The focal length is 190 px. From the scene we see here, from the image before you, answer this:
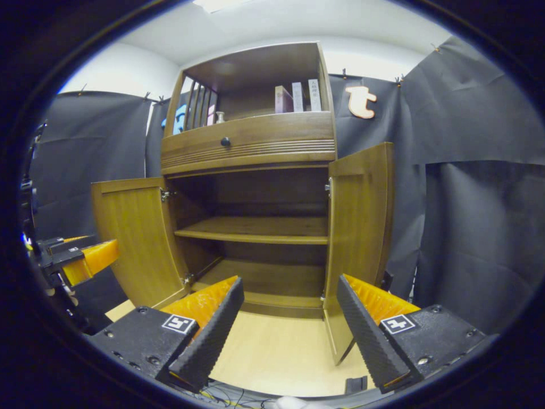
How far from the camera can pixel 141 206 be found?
0.441 metres

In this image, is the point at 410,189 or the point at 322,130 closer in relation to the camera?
the point at 322,130

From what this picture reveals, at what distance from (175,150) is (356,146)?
821mm

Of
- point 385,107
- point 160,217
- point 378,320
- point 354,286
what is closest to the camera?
point 378,320

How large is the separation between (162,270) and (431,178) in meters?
1.260

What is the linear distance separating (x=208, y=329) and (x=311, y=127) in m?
0.424

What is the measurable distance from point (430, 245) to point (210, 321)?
1045 mm

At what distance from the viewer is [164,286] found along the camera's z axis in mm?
481

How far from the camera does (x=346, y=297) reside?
0.111 meters

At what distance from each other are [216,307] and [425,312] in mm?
125

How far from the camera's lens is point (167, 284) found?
495 mm

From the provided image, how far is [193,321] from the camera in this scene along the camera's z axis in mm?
70

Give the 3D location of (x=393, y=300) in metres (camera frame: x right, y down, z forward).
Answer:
(0.076, 0.070, 0.083)

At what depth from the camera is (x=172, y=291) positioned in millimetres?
510

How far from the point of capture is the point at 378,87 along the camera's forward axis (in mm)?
739

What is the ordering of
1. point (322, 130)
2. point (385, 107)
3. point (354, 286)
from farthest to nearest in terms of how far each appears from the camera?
point (385, 107), point (322, 130), point (354, 286)

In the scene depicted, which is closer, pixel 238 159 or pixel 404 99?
pixel 238 159

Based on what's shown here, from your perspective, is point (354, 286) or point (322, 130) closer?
point (354, 286)

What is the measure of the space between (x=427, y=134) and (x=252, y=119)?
3.097 feet

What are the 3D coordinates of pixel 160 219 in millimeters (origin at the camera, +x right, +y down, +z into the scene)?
(-370, 53, 517)

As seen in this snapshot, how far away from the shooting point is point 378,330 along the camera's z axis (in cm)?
5.9

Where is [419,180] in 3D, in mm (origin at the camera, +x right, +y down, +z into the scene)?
(828, -165, 786)

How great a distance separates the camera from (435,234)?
0.627 metres
